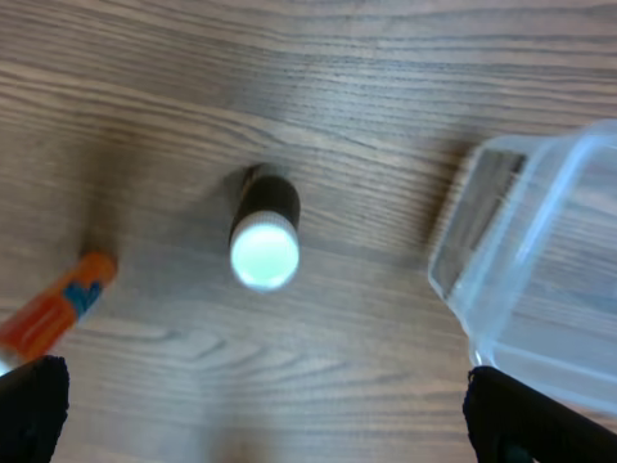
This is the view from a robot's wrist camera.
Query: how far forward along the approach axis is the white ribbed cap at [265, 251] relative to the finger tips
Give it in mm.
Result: about 83 mm
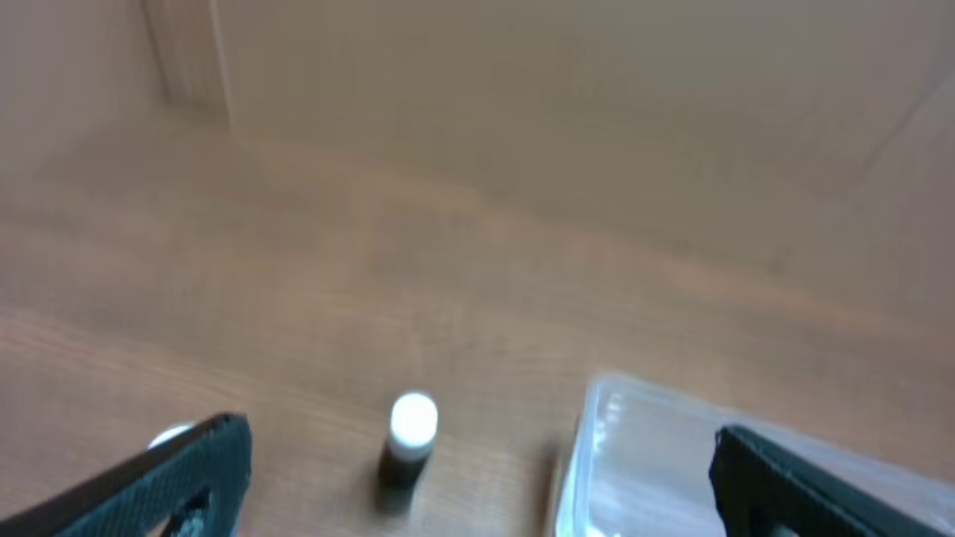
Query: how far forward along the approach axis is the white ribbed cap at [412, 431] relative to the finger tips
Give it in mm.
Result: about 154 mm
